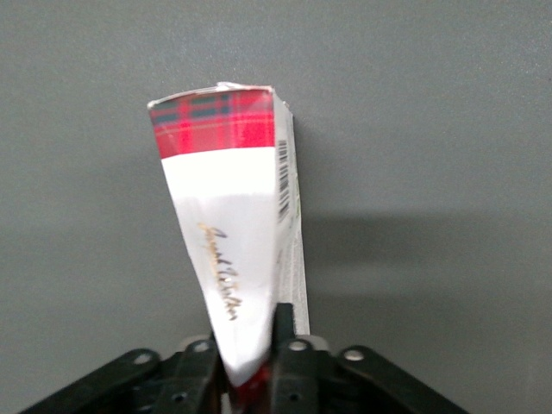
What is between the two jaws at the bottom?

It is a white box with a red tartan band and gold script lettering.

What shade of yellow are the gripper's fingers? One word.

Black

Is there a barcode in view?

Yes, there is.

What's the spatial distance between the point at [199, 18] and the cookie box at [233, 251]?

It comes to 15.5 cm.

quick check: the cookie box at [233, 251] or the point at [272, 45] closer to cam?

The cookie box at [233, 251] is nearer.

